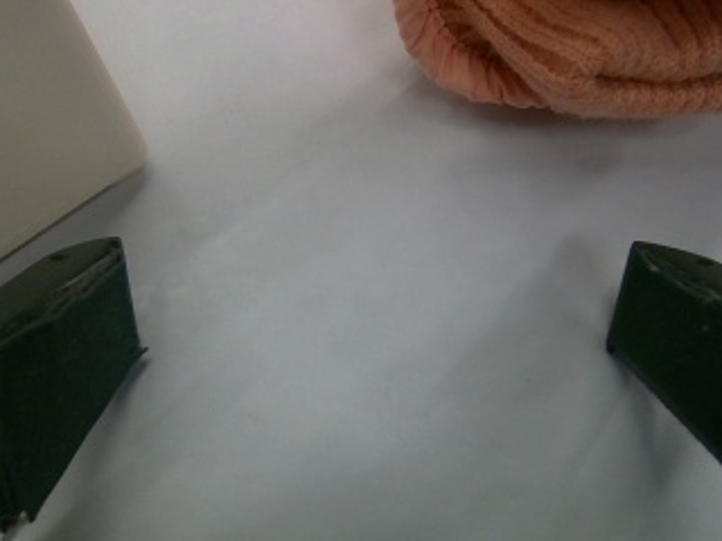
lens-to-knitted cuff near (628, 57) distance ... 9.0 cm
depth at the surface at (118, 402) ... 8.9 cm
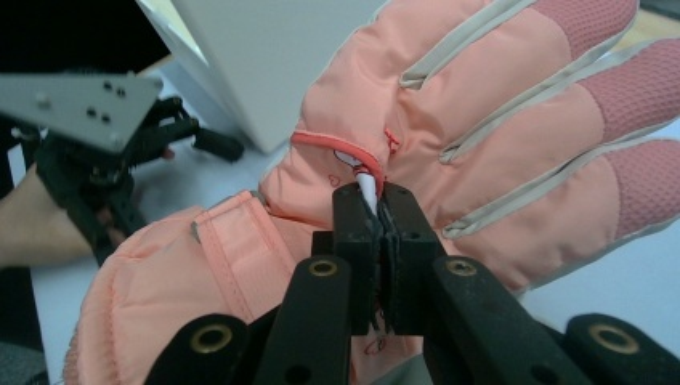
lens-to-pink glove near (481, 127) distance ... 10.5 cm
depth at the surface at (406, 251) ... 7.6 cm
